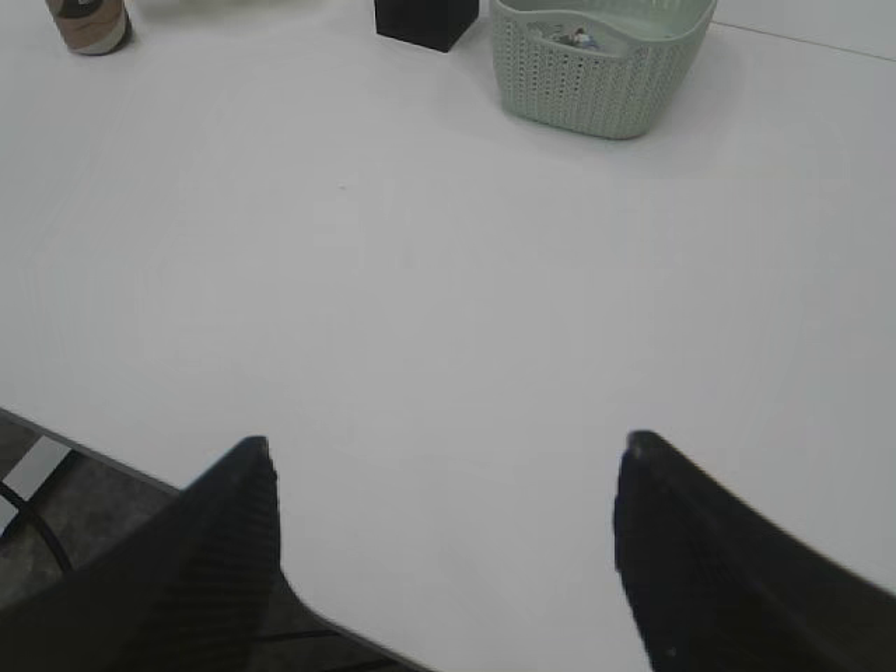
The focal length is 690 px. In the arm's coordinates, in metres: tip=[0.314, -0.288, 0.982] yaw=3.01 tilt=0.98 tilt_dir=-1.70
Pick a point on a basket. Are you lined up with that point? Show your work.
Basket: pixel (585, 66)
Spot straight below the gripper: (434, 629)
Gap right in the picture ≈ 0.105 m
Gap up in the picture ≈ 0.349 m
Picture right, in the arm's axes = (cos(yaw), sin(yaw)) = (cos(3.01), sin(3.01)) = (-0.991, 0.131)
Picture up, in the arm's axes = (-sin(yaw), cos(yaw)) = (-0.131, -0.991)
Move = gap right × picture right + gap up × picture up = 0.105 × (-0.991, 0.131) + 0.349 × (-0.131, -0.991) = (-0.150, -0.332) m
Goal = tip + move = (0.314, -0.288) + (-0.150, -0.332) = (0.164, -0.620) m
Distance to move = √((-0.150)² + (-0.332)²) = 0.364 m
Lined up (within 0.02 m)? 0.364 ≥ 0.02, so no
